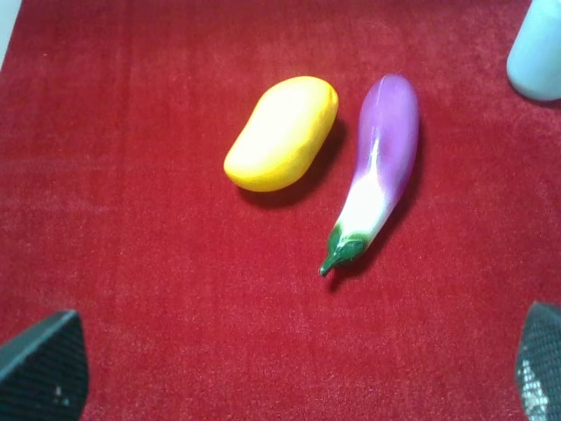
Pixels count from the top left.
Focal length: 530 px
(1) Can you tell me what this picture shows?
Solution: A toy-like yellow mango and a glossy purple eggplant lie on a red cloth, with part of a pale blue object at the upper right and dark gripper fingers at the lower corners.
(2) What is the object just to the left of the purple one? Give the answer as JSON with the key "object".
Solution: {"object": "yellow mango"}
(3) Quick one: depth of the eggplant @ [379, 162]? Answer in a sentence.
Solution: The distance from the camera to the eggplant @ [379, 162] is 410 mm.
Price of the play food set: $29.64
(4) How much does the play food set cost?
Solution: The play food set costs $29.64.
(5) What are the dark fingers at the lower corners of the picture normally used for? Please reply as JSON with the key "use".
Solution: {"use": "gripping and picking up objects"}
(6) Estimate depth: the mango @ [282, 132]. Tell me briefly.
Solution: From the lens, the mango @ [282, 132] is about 411 mm away.
